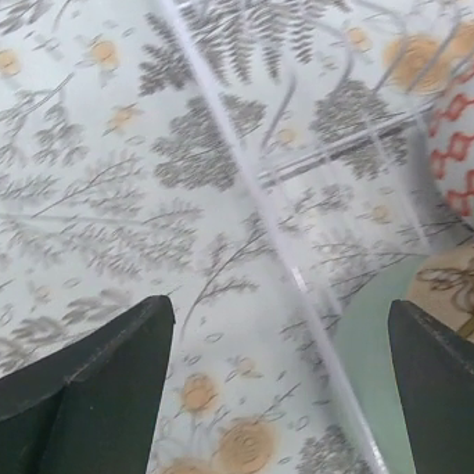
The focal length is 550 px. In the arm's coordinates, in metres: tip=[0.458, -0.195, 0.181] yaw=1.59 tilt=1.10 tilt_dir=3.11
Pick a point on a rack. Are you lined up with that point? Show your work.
Rack: at (282, 2)
Spot straight below the gripper: (257, 341)
Offset right in the picture ≈ 0.012 m
Offset up in the picture ≈ 0.210 m
Picture right, in the arm's axes = (cos(yaw), sin(yaw)) = (cos(1.59), sin(1.59)) = (-0.019, 1.000)
Picture up, in the arm's axes = (-sin(yaw), cos(yaw)) = (-1.000, -0.019)
Move = offset right · picture right + offset up · picture up = 0.012 · (-0.019, 1.000) + 0.210 · (-1.000, -0.019) = (-0.210, 0.008) m
Goal = tip + move = (0.458, -0.195) + (-0.210, 0.008) = (0.248, -0.187) m
Length of the move = √((-0.210)² + 0.008²) = 0.210 m
Lined up (within 0.02 m)? 0.210 ≥ 0.02, so no
